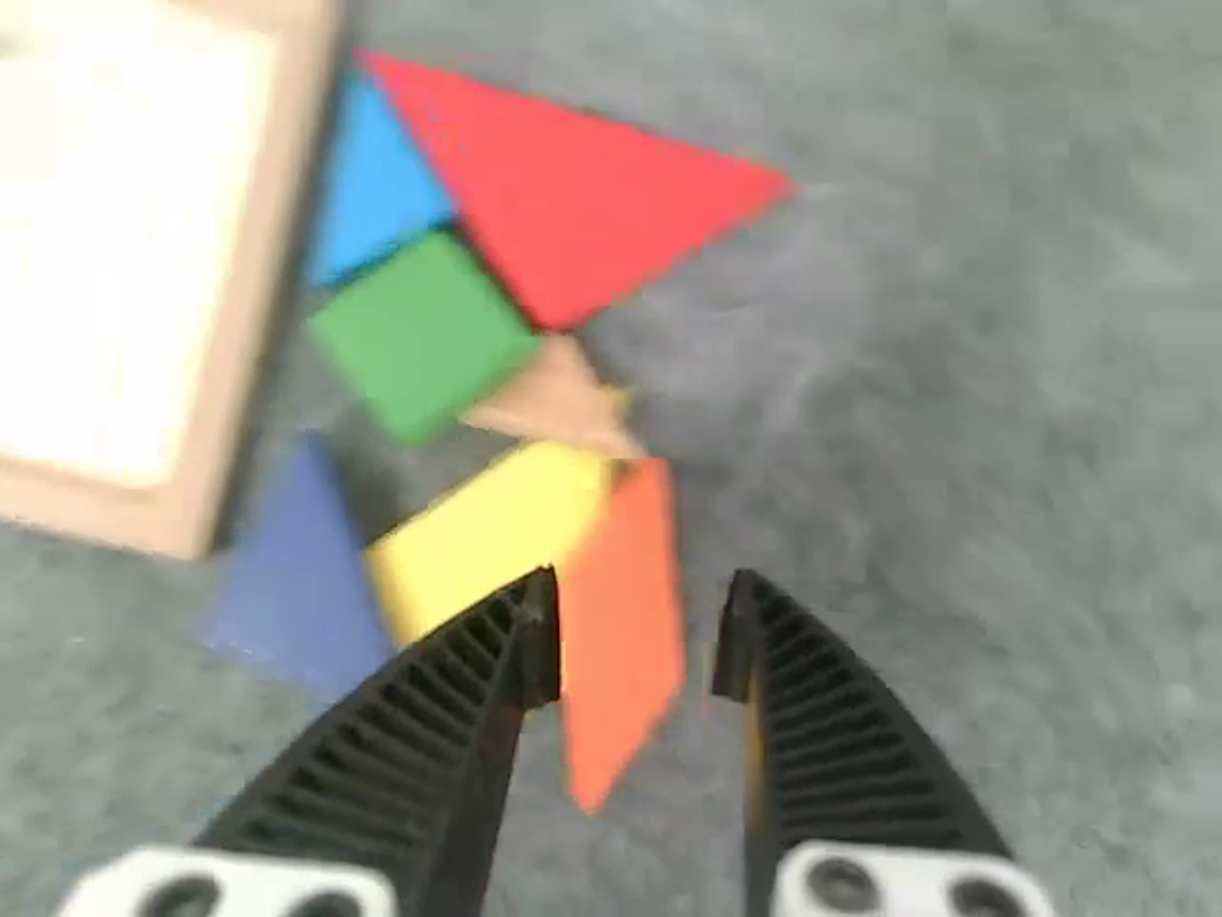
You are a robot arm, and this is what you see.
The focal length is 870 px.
Tell me the distance between the red triangle near (583, 205) and the yellow triangle near (516, 520). I need it in millimetres. No need to be exact. Don't use digits. seventy millimetres
How far away from the viewer does the yellow triangle near (516, 520) sit? I need it in millimetres. No need to be exact. Don't use digits. one hundred eighty-four millimetres
Camera-to-tan wooden triangle near (554, 400) range? I need it in millimetres. No need to be exact. Don't use digits. one hundred eighty-four millimetres
Can you tell whether the green square is broader than 10 millimetres? Reply YES or NO. YES
How far is the light blue triangle near (384, 195) from where the picture was taken? I need it in millimetres. No need to be exact. Don't use digits. one hundred seventy-eight millimetres
